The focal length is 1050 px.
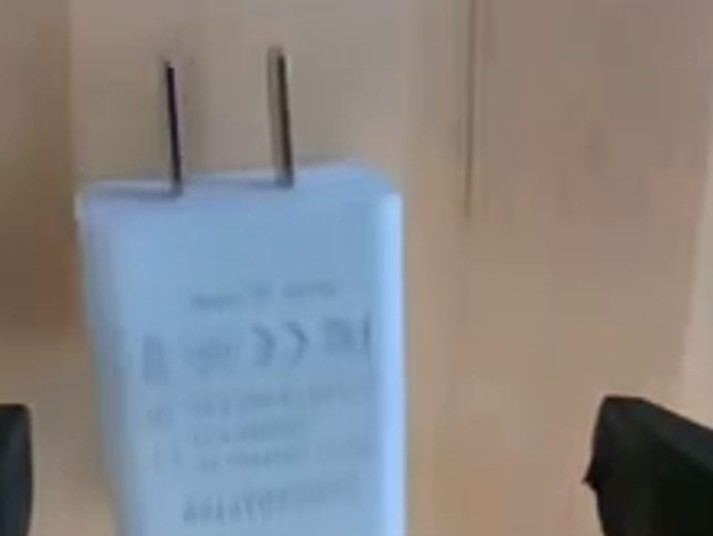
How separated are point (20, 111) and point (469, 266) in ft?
0.218

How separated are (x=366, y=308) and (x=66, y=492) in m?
0.056

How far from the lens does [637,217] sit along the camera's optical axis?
0.161m

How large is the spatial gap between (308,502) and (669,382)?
0.071m

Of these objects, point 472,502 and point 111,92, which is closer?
point 111,92

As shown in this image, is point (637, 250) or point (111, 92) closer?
point (111, 92)

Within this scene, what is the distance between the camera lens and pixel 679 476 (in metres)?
0.093

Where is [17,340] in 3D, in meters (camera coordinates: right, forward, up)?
(-0.046, 0.138, -0.010)

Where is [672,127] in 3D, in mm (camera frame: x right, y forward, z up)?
(45, 159, 20)

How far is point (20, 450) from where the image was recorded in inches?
3.84

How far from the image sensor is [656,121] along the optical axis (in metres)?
0.158

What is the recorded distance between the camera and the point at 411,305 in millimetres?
154

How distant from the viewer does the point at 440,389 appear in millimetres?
158

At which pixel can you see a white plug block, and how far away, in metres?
[243,434], 0.120 metres

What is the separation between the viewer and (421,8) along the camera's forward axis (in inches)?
5.65

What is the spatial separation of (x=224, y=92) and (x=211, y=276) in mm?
33

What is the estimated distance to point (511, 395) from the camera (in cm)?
16.2

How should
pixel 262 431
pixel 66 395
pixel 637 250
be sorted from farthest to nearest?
1. pixel 637 250
2. pixel 66 395
3. pixel 262 431
